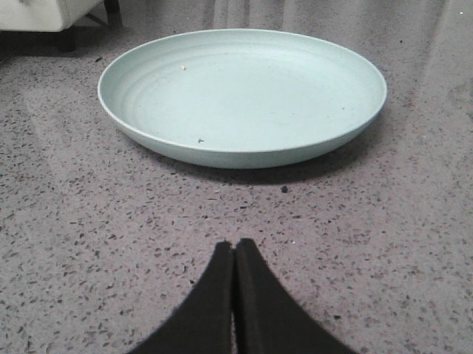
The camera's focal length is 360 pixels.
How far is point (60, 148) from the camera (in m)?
0.23
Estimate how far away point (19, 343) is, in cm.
13.6
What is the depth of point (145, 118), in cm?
25.7
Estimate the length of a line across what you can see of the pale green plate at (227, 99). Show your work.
Physical size: about 18.3 cm
Edge pixels: (100, 98), (385, 98)
Size in pixels = 385 - 100 = 285 px
